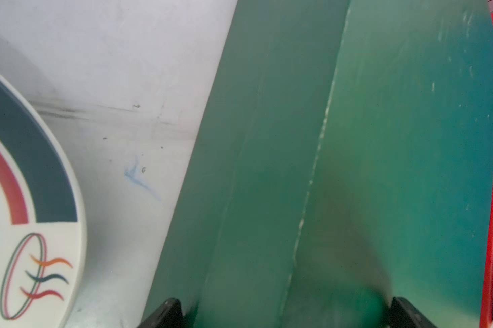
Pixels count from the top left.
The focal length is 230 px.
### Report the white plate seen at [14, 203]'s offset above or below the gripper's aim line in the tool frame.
1.5 in up

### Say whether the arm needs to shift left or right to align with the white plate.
left

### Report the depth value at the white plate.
3.7 in

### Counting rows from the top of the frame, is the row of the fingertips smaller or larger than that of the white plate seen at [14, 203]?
larger

